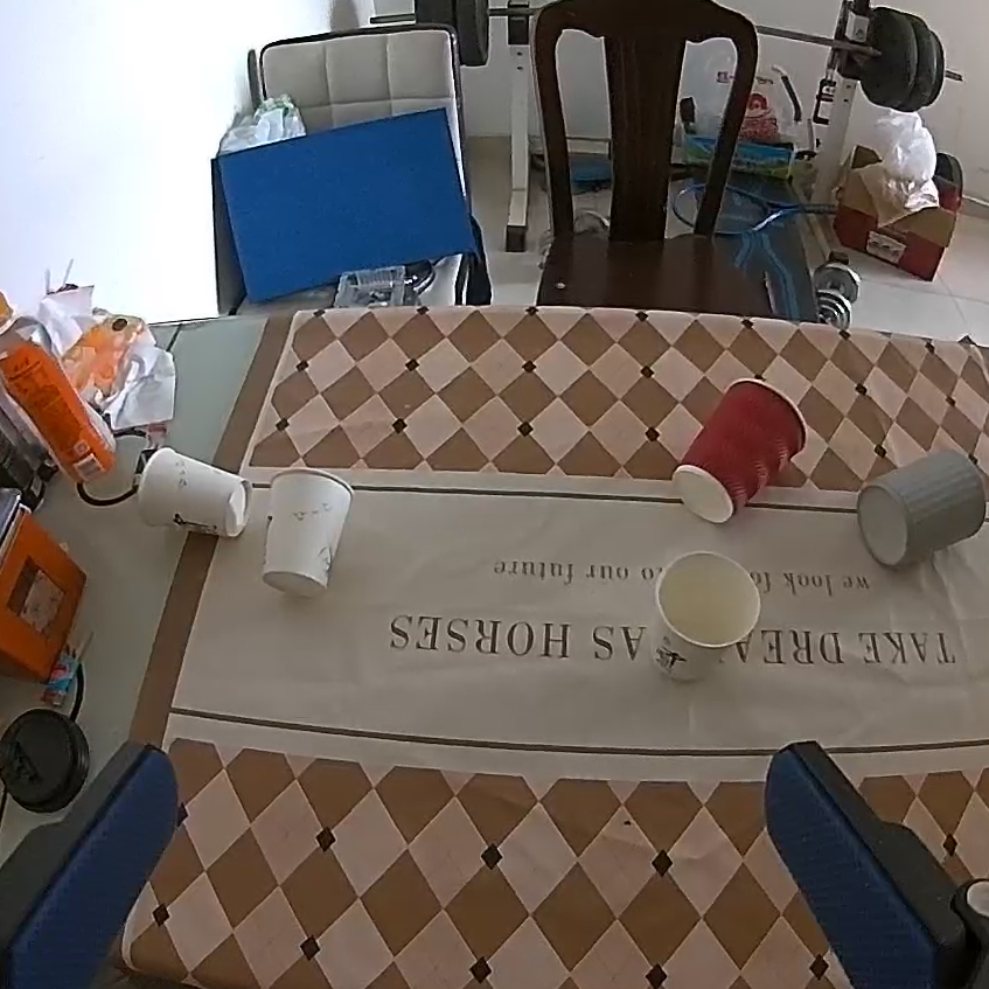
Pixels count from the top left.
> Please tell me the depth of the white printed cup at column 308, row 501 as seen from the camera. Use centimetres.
57.2 cm.
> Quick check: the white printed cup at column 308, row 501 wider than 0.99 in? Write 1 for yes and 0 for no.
1
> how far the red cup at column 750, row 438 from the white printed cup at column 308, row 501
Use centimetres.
~36.9 cm
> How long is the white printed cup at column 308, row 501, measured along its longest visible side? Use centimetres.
Maybe 10.3 cm.
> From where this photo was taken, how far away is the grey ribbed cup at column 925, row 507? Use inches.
Approximately 20.1 in.
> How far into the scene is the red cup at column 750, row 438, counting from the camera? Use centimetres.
Roughly 56.6 cm.
